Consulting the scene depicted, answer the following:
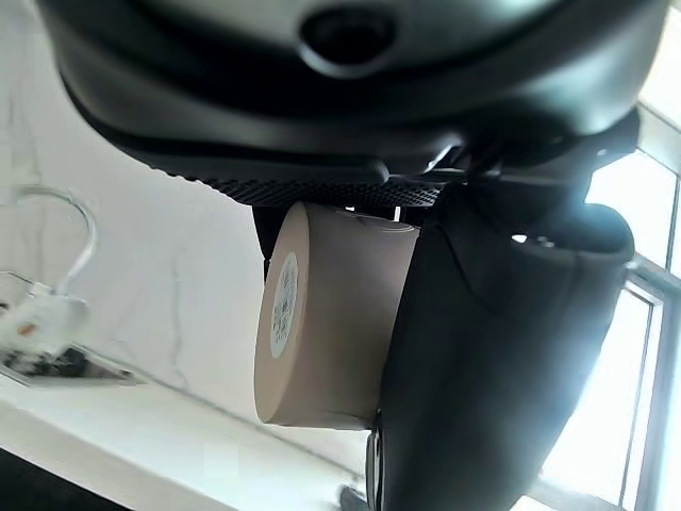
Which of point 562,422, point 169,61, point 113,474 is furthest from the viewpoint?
point 113,474

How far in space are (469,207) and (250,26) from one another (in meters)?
0.044

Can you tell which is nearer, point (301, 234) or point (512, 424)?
point (512, 424)

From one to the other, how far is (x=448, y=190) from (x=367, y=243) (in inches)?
1.27

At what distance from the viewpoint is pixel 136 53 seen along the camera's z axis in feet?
0.137

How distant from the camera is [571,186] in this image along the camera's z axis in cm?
5.6

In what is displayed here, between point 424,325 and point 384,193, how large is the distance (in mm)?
47

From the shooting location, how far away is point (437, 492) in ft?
0.235

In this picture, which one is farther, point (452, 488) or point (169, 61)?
point (452, 488)

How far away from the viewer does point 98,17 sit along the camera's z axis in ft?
0.125

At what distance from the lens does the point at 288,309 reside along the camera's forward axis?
0.091 meters

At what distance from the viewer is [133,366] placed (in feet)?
2.505

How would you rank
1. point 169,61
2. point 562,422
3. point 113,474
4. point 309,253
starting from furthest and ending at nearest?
point 113,474
point 309,253
point 562,422
point 169,61

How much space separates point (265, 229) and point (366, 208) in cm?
4.1

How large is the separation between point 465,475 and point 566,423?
0.077 ft

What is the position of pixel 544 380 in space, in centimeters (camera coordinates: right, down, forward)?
(3.6, 2.1, 6.0)

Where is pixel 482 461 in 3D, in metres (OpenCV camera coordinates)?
(0.027, 0.041, 0.067)

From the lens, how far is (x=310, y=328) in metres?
0.081

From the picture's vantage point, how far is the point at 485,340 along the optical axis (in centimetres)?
6.0

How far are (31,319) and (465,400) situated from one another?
691 millimetres

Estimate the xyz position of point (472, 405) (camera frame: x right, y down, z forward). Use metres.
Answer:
(0.024, 0.027, 0.064)

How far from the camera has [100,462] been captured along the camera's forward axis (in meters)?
0.331

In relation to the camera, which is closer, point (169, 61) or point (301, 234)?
point (169, 61)
